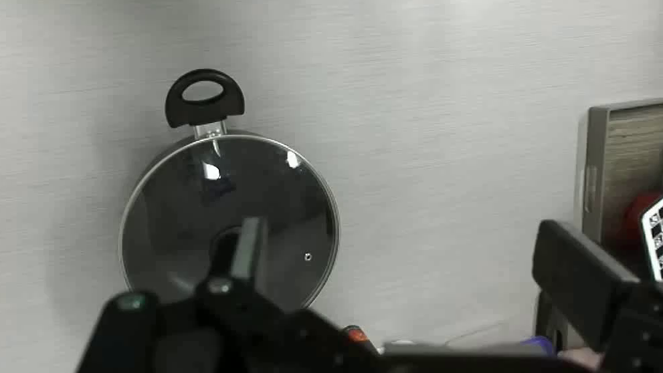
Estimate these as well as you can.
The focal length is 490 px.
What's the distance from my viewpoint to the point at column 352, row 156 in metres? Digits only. 0.686
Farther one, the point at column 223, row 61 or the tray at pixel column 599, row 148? tray at pixel column 599, row 148
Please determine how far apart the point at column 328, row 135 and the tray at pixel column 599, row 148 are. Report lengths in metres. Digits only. 0.432
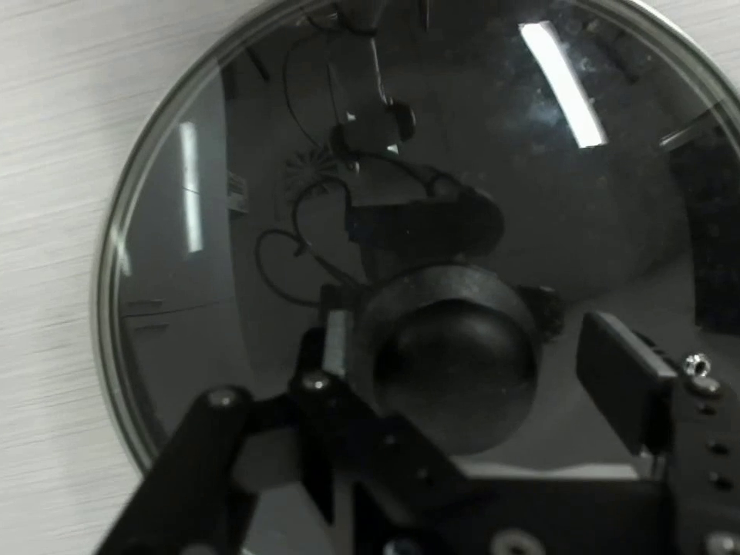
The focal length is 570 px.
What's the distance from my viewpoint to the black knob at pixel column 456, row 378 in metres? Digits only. 0.158
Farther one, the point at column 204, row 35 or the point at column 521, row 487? point at column 204, row 35
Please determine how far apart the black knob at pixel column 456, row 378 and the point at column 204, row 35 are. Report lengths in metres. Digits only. 0.237
